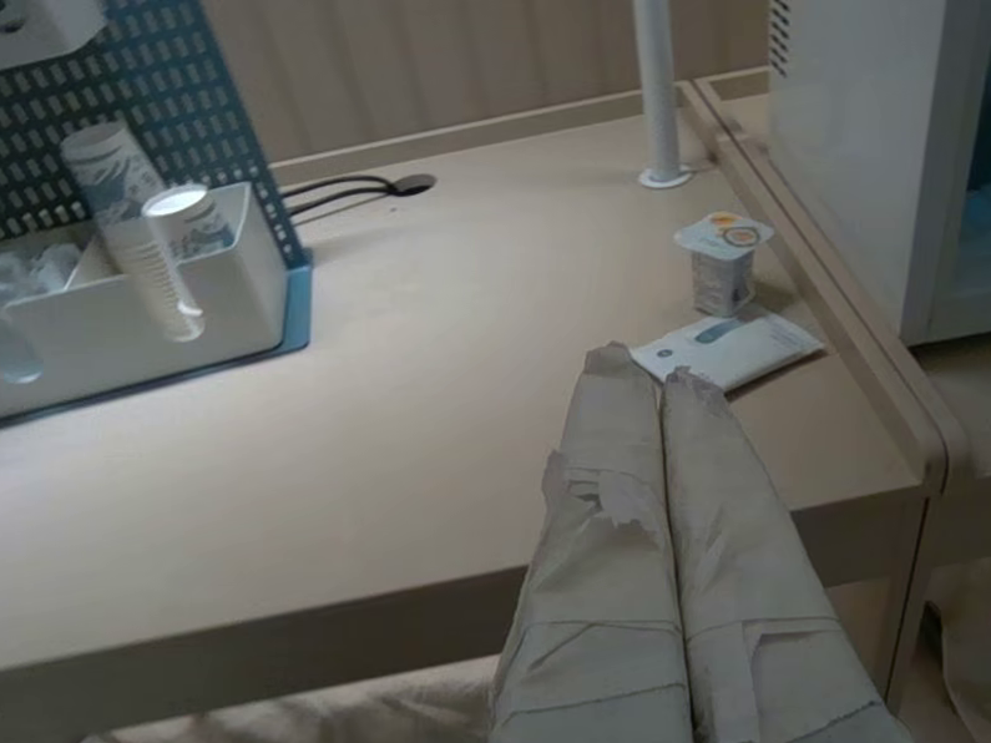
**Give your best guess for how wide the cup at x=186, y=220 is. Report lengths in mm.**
53 mm

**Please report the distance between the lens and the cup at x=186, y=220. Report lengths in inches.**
25.7 in

